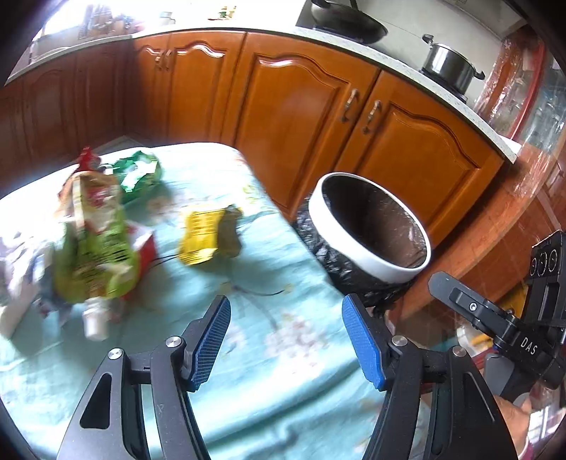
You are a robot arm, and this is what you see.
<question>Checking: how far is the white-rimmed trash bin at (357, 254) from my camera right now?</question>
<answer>236mm</answer>
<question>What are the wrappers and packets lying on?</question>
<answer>They are lying on a table covered with a light blue-green patterned cloth.</answer>
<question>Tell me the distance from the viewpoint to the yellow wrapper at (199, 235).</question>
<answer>172mm</answer>
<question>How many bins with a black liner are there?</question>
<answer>One bin</answer>
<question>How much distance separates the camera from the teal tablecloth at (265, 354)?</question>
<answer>163mm</answer>
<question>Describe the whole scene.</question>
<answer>Several colorful wrappers and packets are scattered on a cloth-covered table, with an open, lined bin beside it. Behind them are brown wooden cabinets under a pale countertop that holds a dark pan and a metal pot. Black gripper fingers reach in from the bottom, and another black device is held by a hand at the right.</answer>
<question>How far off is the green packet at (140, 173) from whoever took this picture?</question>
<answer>215mm</answer>
